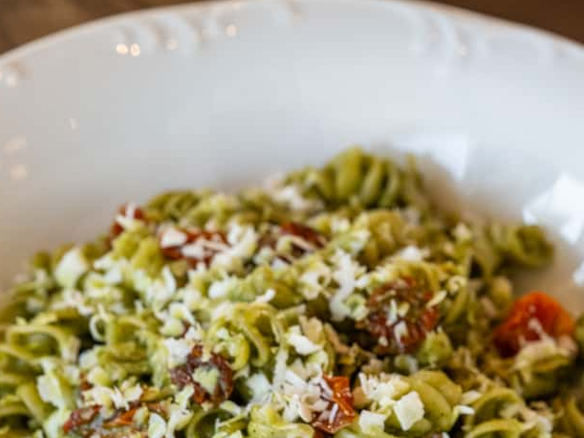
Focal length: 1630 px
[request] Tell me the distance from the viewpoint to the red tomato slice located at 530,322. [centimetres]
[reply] 41.0 cm
